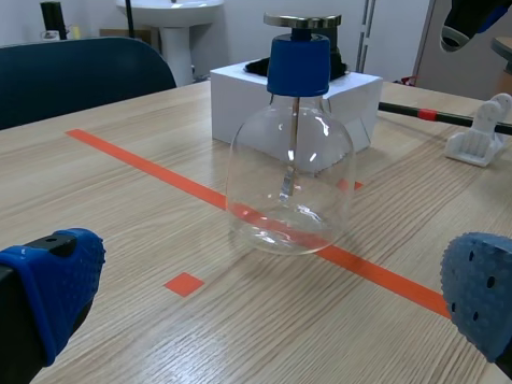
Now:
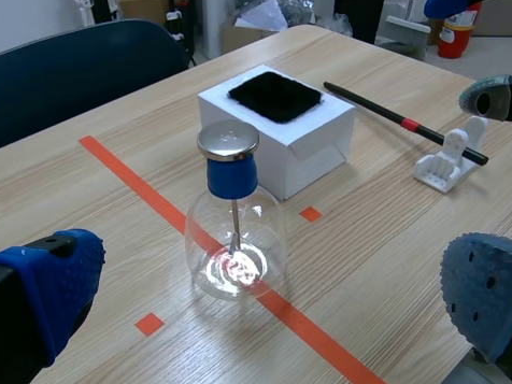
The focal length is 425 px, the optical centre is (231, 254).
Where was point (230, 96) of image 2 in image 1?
[248, 70]
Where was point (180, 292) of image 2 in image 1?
[217, 251]
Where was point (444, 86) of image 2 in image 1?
[439, 100]
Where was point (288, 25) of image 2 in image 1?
hidden
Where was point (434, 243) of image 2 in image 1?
[496, 204]
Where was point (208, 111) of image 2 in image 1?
[222, 84]
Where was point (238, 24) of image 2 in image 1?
hidden
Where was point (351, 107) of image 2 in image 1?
[378, 78]
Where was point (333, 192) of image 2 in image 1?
[367, 167]
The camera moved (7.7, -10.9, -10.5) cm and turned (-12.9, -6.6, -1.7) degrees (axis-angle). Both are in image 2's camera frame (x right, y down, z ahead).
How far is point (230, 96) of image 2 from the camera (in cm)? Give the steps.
Match in image 1: (248, 70)
Lens distortion: small
With the camera's turn undone = (248, 70) rotated by (12.9, 6.6, 1.7) degrees = (311, -60)
Disparity in y = -60 - 96 = -156 px
Pixels from centre = -60 - 254 = -314 px
Depth = (focal length * move down - pixels from centre * move ahead) / disparity = (425 * (-10.9) - (-314) * (-10.5)) / (-156) = (-4632.5 - 3297) / (-156) = -7929.5 / (-156) = 50.8 cm
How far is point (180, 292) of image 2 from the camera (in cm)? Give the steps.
Match in image 1: (217, 251)
Lens distortion: small
With the camera's turn undone = (217, 251) rotated by (12.9, 6.6, 1.7) degrees = (268, 154)
Disparity in y = 154 - 292 = -138 px
Pixels from centre = 154 - 254 = -100 px
Depth = (focal length * move down - pixels from centre * move ahead) / disparity = (425 * (-10.9) - (-100) * (-10.5)) / (-138) = (-4632.5 - 1050) / (-138) = -5682.5 / (-138) = 41.2 cm
